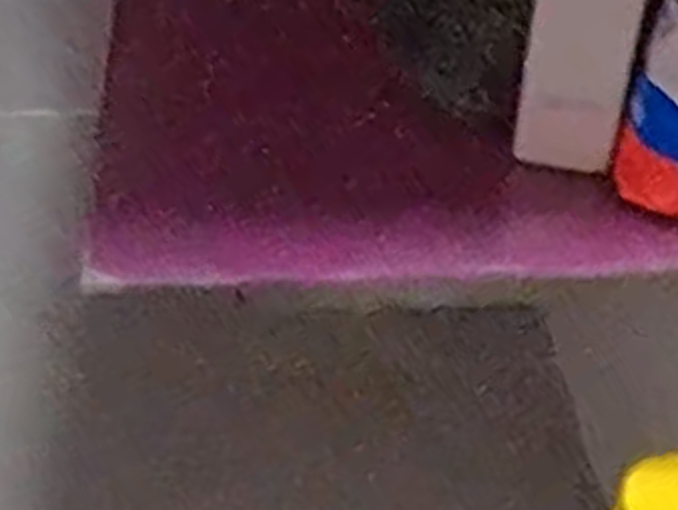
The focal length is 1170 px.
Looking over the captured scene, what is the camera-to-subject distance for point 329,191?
1.876 feet

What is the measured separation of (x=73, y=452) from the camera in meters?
0.804

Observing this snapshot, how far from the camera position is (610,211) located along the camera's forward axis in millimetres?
496

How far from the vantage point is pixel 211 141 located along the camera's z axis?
0.583m

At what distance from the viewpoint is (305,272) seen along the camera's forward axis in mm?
646

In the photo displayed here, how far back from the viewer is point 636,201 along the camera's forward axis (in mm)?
483

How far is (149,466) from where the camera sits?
788 millimetres
